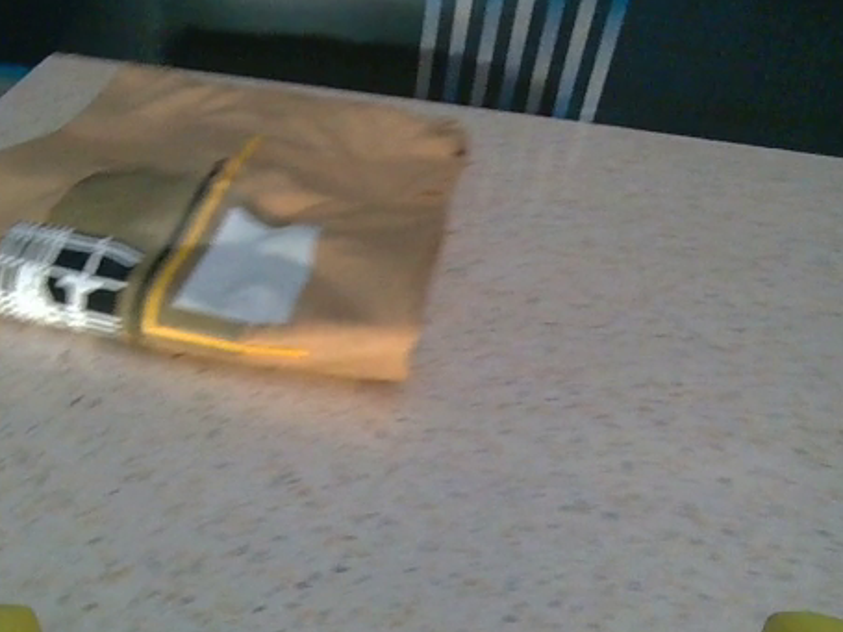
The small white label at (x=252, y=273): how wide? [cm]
My estimate is 4.2cm.
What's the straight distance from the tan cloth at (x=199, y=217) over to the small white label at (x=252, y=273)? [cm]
Best guess: 3.8cm.
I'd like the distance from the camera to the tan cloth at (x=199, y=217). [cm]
I'd estimate 29.4cm.
